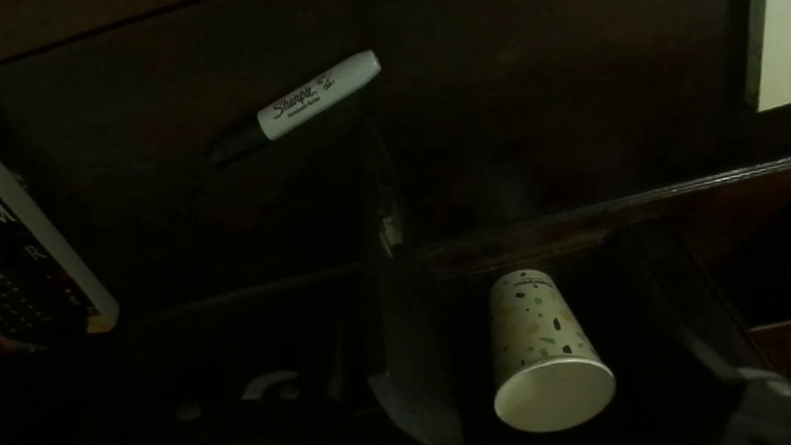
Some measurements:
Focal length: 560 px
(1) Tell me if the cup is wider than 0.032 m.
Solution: yes
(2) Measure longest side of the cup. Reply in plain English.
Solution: It's 0.125 m long.
